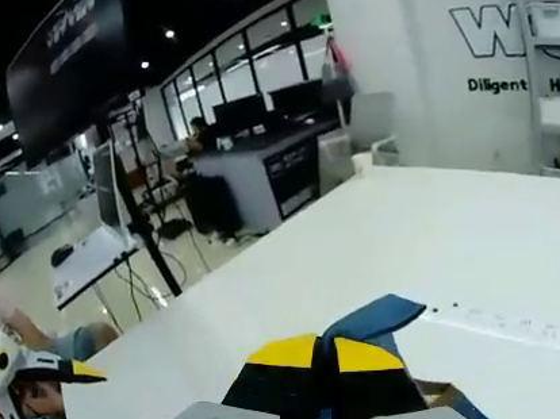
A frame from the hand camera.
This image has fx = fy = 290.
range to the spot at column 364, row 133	2.23 meters
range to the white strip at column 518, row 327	0.26 meters
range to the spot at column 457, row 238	0.50 meters
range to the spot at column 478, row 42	1.58 meters
